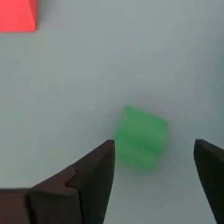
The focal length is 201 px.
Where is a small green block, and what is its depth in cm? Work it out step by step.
Pixel: (141, 138)
Opposite edges: (128, 166), (150, 112)
Span in pixels = √((150 − 128)² + (166 − 112)²) = 58 px
Physical span ≈ 4.1 cm
Depth = focal length × physical span / span in pixels = 201 × 4.1 / 58 = 14.2 cm
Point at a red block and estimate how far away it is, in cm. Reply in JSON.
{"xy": [9, 14], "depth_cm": 13.6}
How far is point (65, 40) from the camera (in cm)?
14.6
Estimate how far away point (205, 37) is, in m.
0.150
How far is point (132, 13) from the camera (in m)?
0.149
